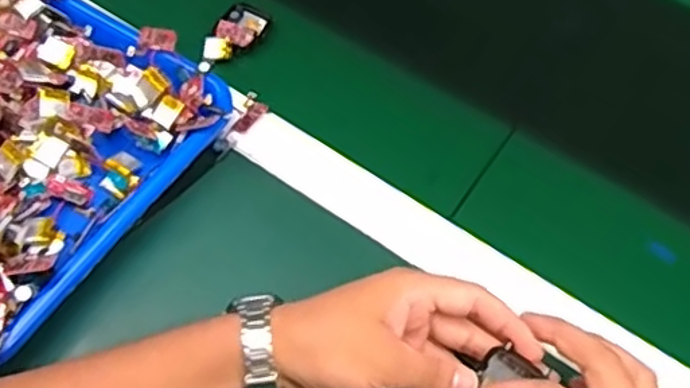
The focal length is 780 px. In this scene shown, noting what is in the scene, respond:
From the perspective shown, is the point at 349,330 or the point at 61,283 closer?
the point at 349,330

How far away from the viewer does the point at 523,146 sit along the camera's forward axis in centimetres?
55.9

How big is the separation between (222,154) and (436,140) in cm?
15.4

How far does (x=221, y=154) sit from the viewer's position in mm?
533

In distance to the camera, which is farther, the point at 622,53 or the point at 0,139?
the point at 622,53

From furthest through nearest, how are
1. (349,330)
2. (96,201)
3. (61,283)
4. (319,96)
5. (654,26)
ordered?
1. (654,26)
2. (319,96)
3. (96,201)
4. (61,283)
5. (349,330)

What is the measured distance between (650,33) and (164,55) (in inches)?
19.94

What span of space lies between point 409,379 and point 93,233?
208 mm

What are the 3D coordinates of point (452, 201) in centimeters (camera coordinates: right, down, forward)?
(7.2, 0.4, 53.1)

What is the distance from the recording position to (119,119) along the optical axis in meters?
0.516

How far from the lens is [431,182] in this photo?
541mm

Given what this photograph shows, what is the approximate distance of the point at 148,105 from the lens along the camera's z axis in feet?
1.732

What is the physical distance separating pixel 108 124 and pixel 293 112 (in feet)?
0.432

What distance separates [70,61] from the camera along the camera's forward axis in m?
0.546

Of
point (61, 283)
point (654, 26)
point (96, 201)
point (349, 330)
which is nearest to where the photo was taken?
point (349, 330)

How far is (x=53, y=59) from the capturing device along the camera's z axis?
0.540 metres

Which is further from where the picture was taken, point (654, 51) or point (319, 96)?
point (654, 51)

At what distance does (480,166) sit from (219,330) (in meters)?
0.232

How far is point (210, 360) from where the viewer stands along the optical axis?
15.76 inches

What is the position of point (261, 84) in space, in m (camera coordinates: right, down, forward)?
(-0.062, -0.081, 0.568)

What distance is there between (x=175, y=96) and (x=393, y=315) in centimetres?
22.2

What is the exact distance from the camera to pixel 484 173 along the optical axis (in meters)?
0.544

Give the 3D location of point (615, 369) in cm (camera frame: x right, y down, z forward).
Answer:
(13.1, 8.5, 38.9)
